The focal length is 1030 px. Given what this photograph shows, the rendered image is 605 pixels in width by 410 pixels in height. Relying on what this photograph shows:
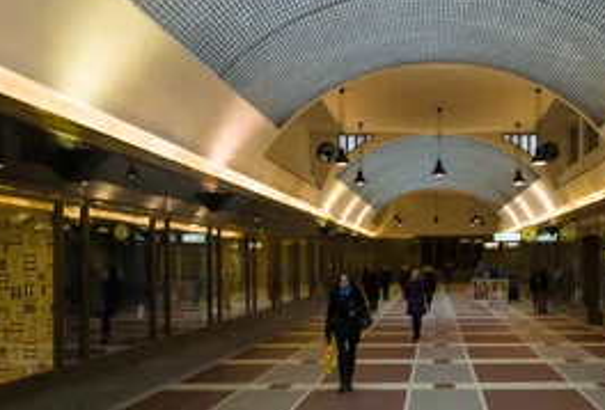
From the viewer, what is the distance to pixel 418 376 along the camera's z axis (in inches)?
571

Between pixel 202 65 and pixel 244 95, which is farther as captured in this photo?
pixel 244 95

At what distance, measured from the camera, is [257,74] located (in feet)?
57.2

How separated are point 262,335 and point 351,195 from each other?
73.5 feet

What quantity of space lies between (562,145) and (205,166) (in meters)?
16.1

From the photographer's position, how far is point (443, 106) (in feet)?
98.4

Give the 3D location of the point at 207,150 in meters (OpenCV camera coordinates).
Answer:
(-1.58, -0.94, 17.77)

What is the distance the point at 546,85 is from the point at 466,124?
1217 cm

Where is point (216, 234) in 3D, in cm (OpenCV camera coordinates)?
(-144, 51, 1794)

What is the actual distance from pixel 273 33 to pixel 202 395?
6079 millimetres

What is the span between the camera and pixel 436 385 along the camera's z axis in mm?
13378

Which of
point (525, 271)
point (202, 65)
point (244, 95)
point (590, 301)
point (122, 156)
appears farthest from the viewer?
point (525, 271)

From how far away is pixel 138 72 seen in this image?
12.6m

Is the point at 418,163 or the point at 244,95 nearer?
the point at 244,95

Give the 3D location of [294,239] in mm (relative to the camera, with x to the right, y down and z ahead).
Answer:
(-184, 919, 27863)

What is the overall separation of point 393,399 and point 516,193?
34799 mm

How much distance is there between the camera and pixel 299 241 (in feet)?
95.1

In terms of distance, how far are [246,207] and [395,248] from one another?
169ft

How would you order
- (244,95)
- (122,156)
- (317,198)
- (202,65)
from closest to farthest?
(122,156) < (202,65) < (244,95) < (317,198)

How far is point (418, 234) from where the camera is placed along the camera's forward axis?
69.4 meters

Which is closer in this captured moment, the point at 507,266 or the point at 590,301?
the point at 590,301

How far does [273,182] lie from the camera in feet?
81.6

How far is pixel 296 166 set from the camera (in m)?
28.8
